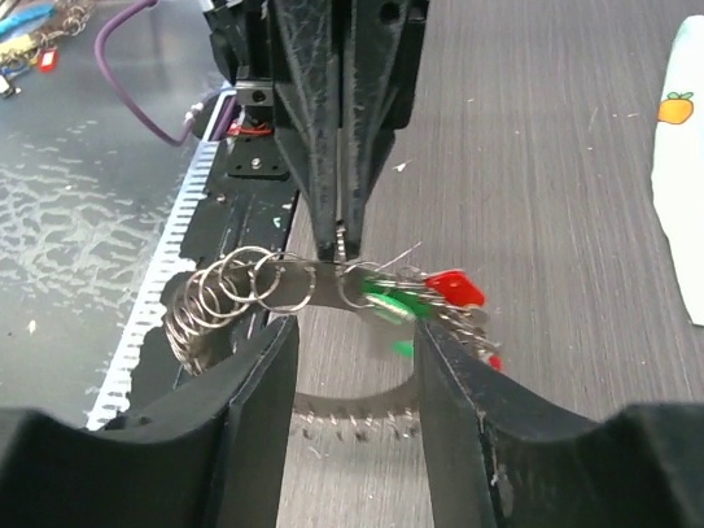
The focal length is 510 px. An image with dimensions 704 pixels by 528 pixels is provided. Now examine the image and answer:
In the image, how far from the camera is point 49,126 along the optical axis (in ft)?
2.08

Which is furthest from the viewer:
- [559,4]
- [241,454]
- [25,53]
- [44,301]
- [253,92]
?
[25,53]

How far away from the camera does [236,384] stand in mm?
94

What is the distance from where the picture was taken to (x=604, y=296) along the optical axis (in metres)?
0.41

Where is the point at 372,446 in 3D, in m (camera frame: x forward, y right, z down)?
(0.375, 0.015, 0.135)

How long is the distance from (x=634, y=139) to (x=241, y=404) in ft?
1.75

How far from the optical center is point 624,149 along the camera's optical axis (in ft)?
1.62

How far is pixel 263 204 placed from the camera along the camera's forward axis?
0.52 m

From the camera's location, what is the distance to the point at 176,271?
486 millimetres

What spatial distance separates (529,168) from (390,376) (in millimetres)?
252

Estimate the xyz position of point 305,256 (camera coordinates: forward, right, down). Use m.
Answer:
(0.478, -0.043, -0.007)

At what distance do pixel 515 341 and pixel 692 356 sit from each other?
0.13 meters

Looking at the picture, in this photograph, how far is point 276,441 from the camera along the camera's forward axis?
11.0cm

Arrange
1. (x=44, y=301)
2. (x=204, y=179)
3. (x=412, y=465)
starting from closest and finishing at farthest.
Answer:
(x=412, y=465)
(x=44, y=301)
(x=204, y=179)

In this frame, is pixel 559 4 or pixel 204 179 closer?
pixel 204 179

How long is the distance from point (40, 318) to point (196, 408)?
18.80 inches

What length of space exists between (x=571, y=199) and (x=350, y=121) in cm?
36.5

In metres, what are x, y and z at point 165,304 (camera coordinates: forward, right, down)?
(0.467, -0.170, 0.037)

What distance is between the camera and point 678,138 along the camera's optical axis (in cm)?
47.9

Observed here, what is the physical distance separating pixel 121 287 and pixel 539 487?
0.50 meters

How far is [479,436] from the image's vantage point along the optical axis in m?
0.06

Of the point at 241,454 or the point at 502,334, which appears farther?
the point at 502,334

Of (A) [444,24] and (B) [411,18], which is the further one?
(A) [444,24]
